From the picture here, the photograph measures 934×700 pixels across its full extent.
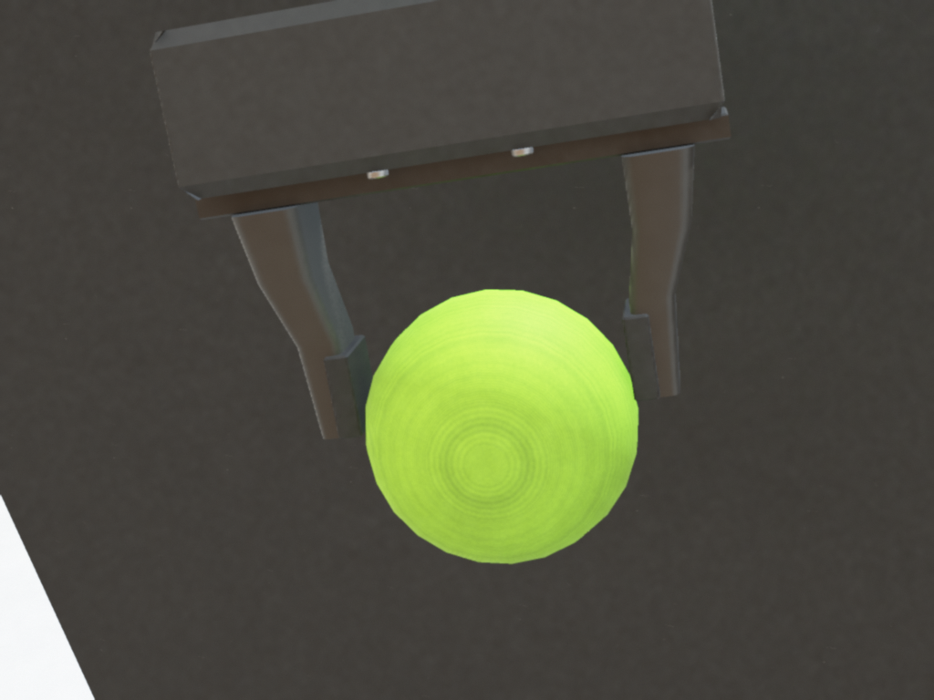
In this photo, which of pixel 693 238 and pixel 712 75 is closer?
pixel 712 75

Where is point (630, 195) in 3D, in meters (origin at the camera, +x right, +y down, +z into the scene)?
(0.038, -0.036, 0.352)

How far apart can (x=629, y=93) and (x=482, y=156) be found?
1.55 inches

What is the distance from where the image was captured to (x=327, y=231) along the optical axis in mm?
555

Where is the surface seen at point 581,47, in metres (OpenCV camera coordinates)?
(0.025, -0.066, 0.336)

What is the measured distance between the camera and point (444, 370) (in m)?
0.349

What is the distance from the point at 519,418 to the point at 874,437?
19.9 cm

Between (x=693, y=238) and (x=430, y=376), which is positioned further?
(x=693, y=238)

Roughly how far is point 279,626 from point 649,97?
42.4 cm

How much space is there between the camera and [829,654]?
0.561 meters

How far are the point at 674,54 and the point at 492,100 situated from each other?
4.1cm

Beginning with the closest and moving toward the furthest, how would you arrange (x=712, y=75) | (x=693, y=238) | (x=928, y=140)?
(x=712, y=75) < (x=928, y=140) < (x=693, y=238)

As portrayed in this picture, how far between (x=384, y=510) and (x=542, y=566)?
0.070 meters

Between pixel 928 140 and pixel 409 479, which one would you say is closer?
pixel 409 479

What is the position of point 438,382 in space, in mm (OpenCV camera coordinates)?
(-7, 7, 349)

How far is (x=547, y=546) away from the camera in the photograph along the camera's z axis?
36.1cm

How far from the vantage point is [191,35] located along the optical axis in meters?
0.349

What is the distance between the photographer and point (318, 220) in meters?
0.381

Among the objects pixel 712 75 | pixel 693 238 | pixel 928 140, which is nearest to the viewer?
pixel 712 75

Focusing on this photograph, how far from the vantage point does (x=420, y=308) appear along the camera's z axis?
556 mm

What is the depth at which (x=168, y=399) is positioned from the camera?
2.117ft

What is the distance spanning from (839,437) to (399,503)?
0.659 ft

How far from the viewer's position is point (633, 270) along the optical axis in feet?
1.172
